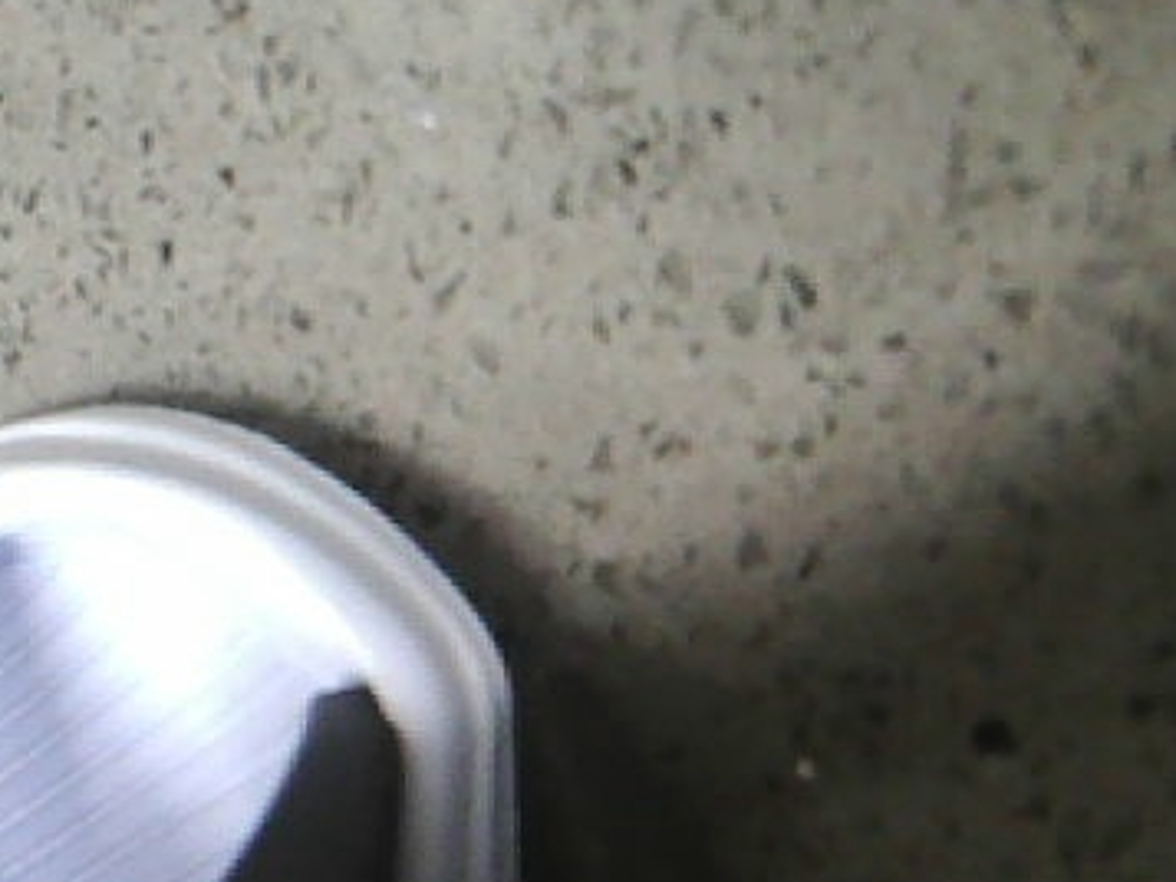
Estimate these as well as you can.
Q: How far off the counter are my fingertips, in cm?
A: 1.5
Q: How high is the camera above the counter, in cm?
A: 11.2
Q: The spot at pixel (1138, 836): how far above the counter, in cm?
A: 0.0
